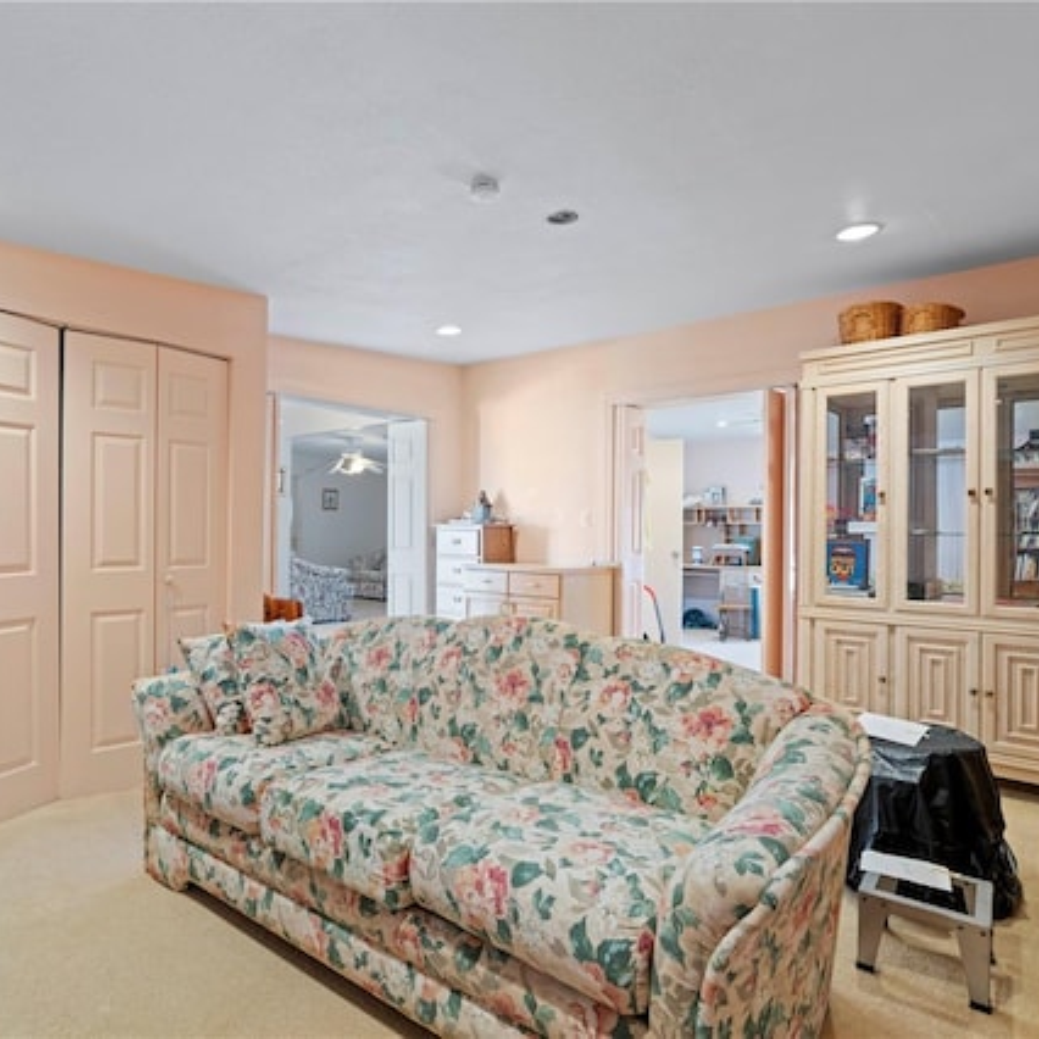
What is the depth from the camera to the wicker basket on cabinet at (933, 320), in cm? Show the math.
Edge pixels: (901, 321), (965, 311)
Actual span across the view ≈ 28.8 cm
Apparent span = sqrt((965 - 901)^2 + (321 - 311)^2) = 65 px
Focal length ≈ 820 px
Distance from the camera = focal length * actual span / apparent span = 820 * 28.8 / 65 = 363.3 cm
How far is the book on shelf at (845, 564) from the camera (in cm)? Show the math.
Edge pixels: (848, 536), (848, 589)
Actual span across the view ≈ 25.2 cm
Apparent span = 589 - 536 = 53 px
Distance from the camera = focal length * actual span / apparent span = 820 * 25.2 / 53 = 389.9 cm
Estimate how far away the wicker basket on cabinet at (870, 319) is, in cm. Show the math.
Edge pixels: (837, 325), (902, 316)
Actual span across the view ≈ 30.4 cm
Apparent span = sqrt((902 - 837)^2 + (325 - 316)^2) = 66 px
Distance from the camera = focal length * actual span / apparent span = 820 * 30.4 / 66 = 377.7 cm
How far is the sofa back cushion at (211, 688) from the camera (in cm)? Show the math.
Edge pixels: (203, 635), (228, 734)
Actual span across the view ≈ 34.4 cm
Apparent span = sqrt((228 - 203)^2 + (734 - 635)^2) = 102 px
Distance from the camera = focal length * actual span / apparent span = 820 * 34.4 / 102 = 276.5 cm
